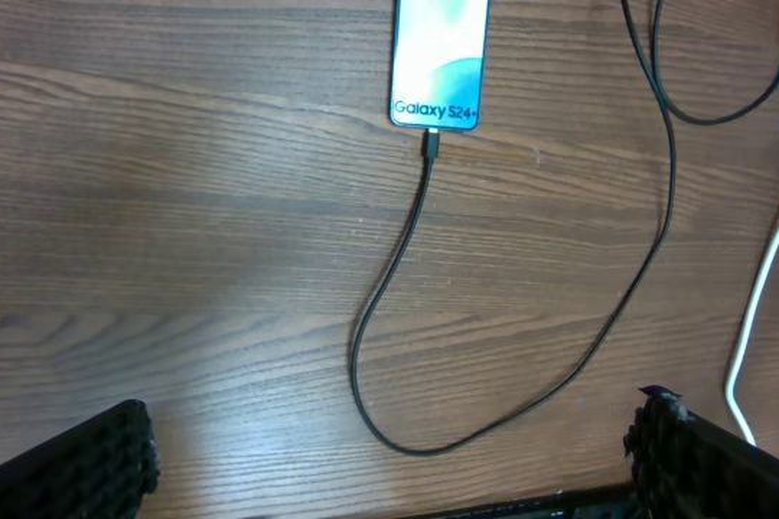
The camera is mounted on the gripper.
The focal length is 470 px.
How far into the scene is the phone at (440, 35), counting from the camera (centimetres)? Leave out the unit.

35.7

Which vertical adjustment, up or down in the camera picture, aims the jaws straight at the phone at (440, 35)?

up

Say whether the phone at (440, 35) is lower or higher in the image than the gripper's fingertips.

higher

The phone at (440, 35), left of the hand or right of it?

right

